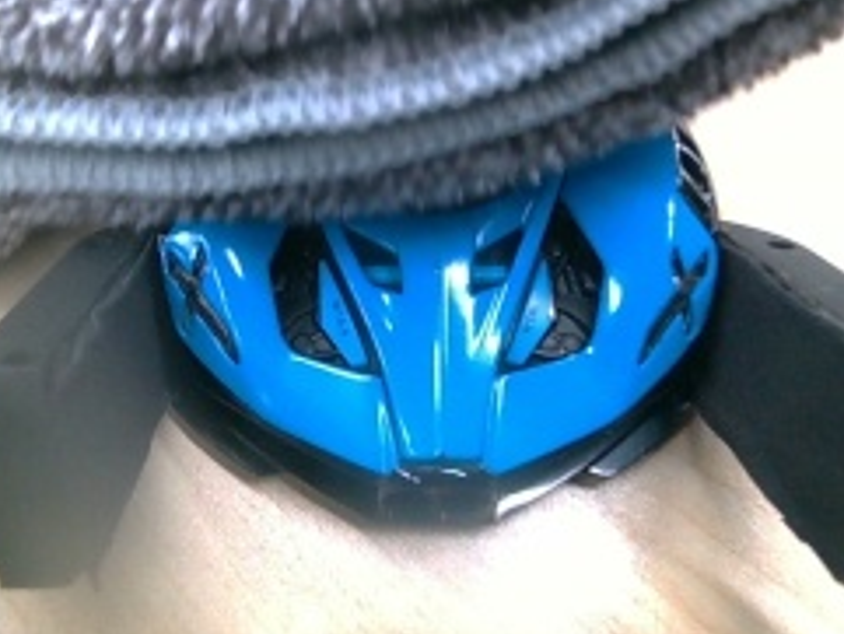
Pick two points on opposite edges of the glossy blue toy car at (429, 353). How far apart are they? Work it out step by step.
True size ≈ 6.0 cm
Endpoints: (178, 402), (708, 301)
Apparent size = √((708 − 178)² + (402 − 301)²) = 540 px
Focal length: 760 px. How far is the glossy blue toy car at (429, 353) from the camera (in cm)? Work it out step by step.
Depth = focal length × true size ÷ apparent size = 760 × 6.0 ÷ 540 = 8.4 cm
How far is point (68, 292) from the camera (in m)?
0.073
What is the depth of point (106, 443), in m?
0.072
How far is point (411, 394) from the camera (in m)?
0.085
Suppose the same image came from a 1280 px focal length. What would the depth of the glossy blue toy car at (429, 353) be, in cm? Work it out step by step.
Depth = focal length × true size ÷ apparent size = 1280 × 6.0 ÷ 540 = 14.2 cm
